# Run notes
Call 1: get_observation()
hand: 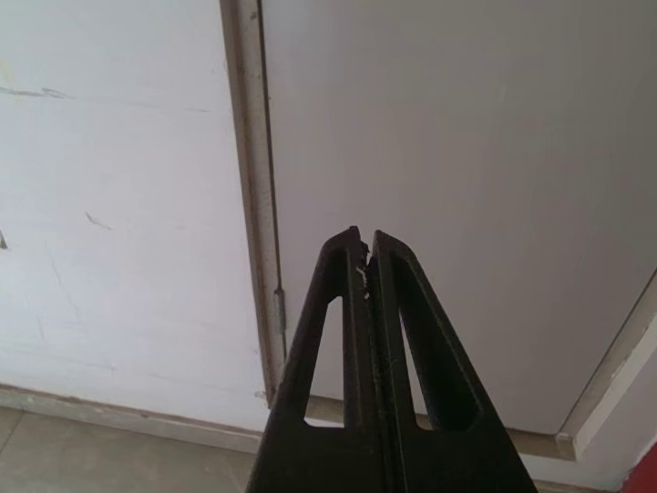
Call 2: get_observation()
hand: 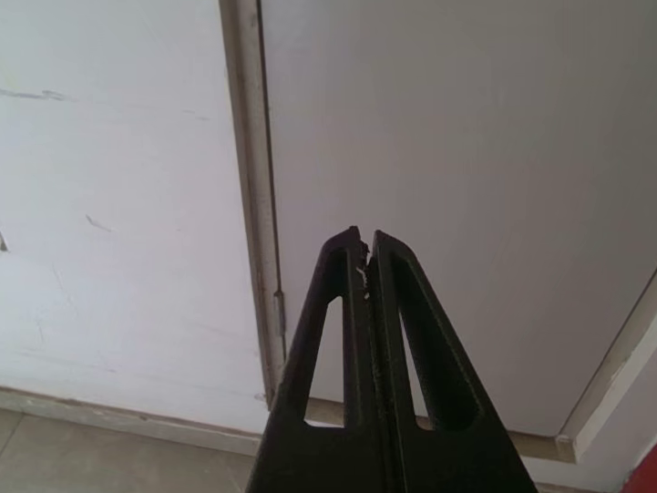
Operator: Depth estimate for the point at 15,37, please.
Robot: About 653 mm from the camera.
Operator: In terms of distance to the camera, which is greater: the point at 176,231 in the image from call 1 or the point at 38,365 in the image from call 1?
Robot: I'd go with the point at 38,365 in the image from call 1.
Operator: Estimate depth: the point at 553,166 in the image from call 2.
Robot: Depth: 691 mm.
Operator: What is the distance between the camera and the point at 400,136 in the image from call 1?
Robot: The point at 400,136 in the image from call 1 sits about 700 mm away.
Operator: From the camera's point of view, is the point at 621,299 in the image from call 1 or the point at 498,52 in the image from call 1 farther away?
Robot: The point at 621,299 in the image from call 1, I'd say.
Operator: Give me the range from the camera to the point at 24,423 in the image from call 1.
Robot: The depth is 1229 mm.
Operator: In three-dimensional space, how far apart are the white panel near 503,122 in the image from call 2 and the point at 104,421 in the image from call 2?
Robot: It comes to 991 mm.
